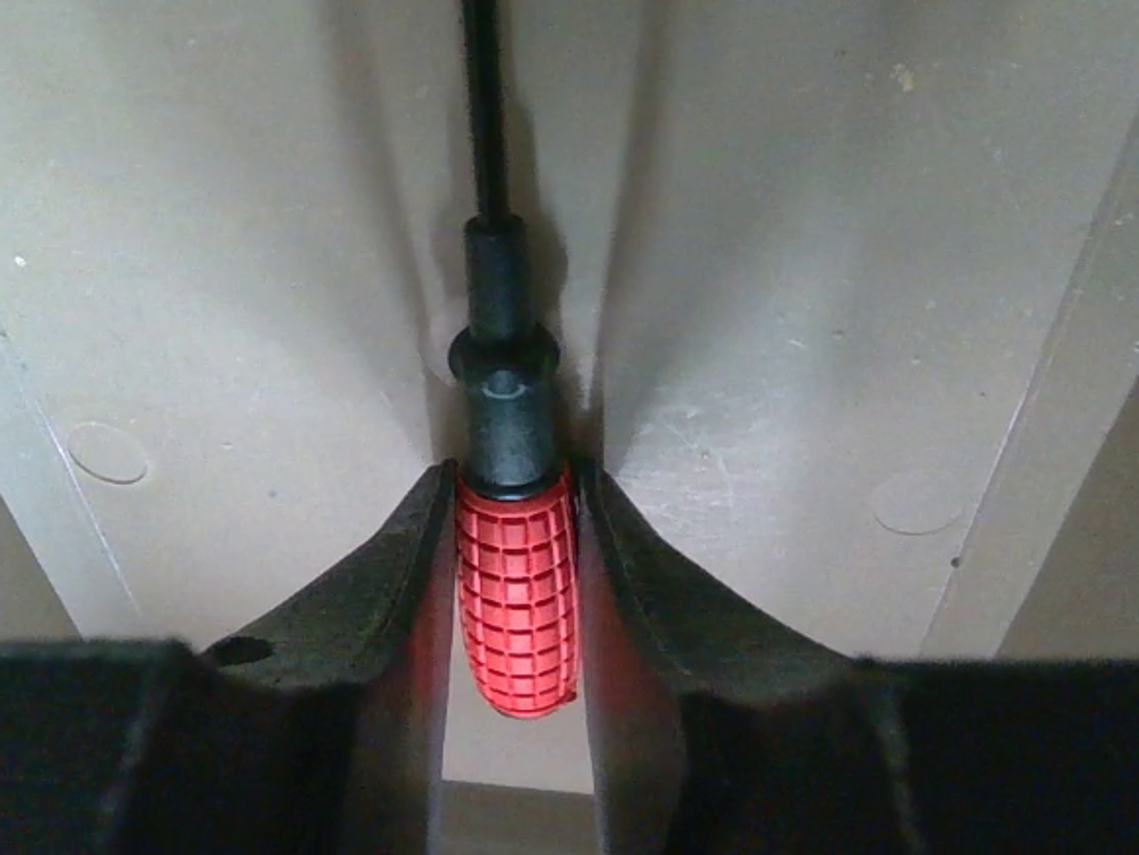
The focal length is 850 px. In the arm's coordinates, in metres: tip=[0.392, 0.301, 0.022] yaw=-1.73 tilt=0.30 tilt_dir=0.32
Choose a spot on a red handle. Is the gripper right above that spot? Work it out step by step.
Red handle: pixel (518, 581)
Spot straight below the gripper: (517, 477)
Error right in the picture ~ 0.002 m
Error up in the picture ~ -0.007 m
Picture right, in the arm's axes = (cos(yaw), sin(yaw)) = (cos(-1.73), sin(-1.73)) = (-0.159, -0.987)
Picture up, in the arm's axes = (-sin(yaw), cos(yaw)) = (0.987, -0.159)
Move = error right * picture right + error up * picture up = 0.002 * (-0.159, -0.987) + (-0.007) * (0.987, -0.159) = (-0.007, -0.001) m
Target = tip + move = (0.392, 0.301) + (-0.007, -0.001) = (0.385, 0.300) m
Length of the move = sqrt((-0.007)**2 + (-0.001)**2) = 0.007 m
Lined up (within 0.02 m)? 0.007 < 0.02, so yes
